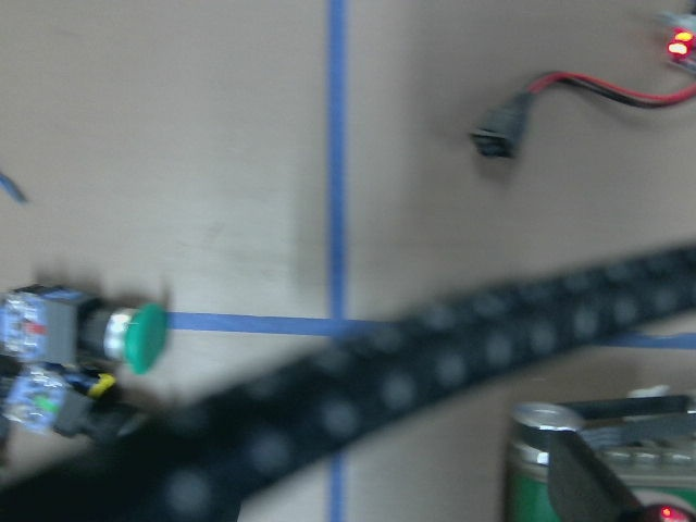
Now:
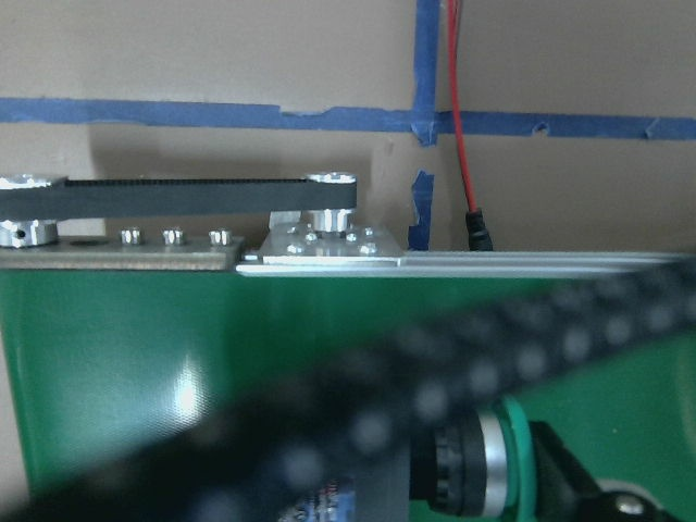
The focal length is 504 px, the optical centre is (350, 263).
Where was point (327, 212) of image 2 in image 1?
out of view
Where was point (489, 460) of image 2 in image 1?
out of view
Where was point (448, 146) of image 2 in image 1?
out of view
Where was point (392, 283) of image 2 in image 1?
out of view
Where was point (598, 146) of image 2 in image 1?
out of view
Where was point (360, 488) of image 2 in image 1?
out of view
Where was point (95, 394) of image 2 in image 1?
out of view
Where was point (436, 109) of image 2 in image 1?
out of view
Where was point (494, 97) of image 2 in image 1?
out of view
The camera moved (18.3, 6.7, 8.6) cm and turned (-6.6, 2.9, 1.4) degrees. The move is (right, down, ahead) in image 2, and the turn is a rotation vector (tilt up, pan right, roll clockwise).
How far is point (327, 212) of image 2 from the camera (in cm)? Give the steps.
Same point in image 1: out of view, so can't triangulate
Estimated depth ≈ 18.7 cm
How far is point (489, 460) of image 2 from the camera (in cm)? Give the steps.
Same point in image 1: out of view, so can't triangulate
Estimated depth ≈ 13.7 cm
